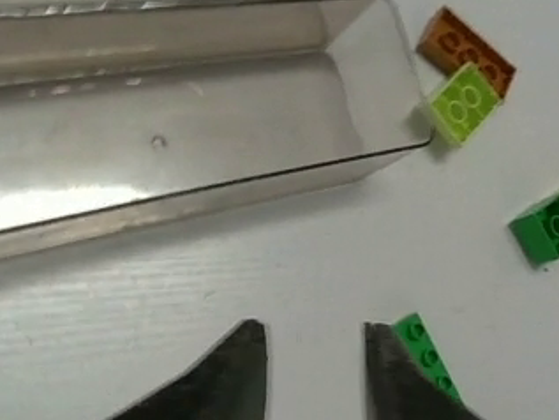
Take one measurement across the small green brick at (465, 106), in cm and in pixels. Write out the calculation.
Physical span ≈ 3.1 cm
Edge pixels: (443, 85), (481, 122)
Span in pixels = √((481 − 443)² + (122 − 85)²) = 53 px
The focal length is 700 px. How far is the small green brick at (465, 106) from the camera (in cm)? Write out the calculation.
Depth = focal length × physical span / span in pixels = 700 × 3.1 / 53 = 40.9 cm
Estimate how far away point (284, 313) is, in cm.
34.5
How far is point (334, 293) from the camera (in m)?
0.36
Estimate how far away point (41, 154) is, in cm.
30.3
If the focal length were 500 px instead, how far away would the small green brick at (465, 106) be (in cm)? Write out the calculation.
Depth = focal length × physical span / span in pixels = 500 × 3.1 / 53 = 29.2 cm
